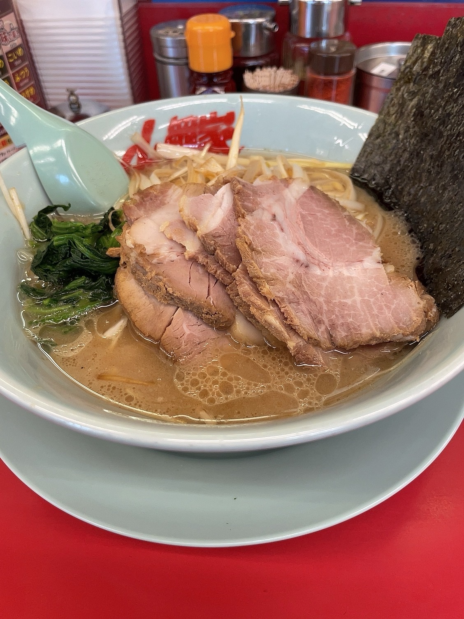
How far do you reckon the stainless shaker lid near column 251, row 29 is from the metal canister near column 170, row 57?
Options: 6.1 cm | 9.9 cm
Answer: 9.9 cm
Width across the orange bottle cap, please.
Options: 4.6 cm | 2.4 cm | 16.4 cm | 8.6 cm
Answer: 4.6 cm
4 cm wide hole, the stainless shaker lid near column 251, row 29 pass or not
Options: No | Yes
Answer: No
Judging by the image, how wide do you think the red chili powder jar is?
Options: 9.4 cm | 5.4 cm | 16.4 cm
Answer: 5.4 cm
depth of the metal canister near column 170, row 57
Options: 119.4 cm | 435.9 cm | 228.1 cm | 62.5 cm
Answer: 62.5 cm
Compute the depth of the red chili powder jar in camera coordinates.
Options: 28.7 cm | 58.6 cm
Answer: 58.6 cm
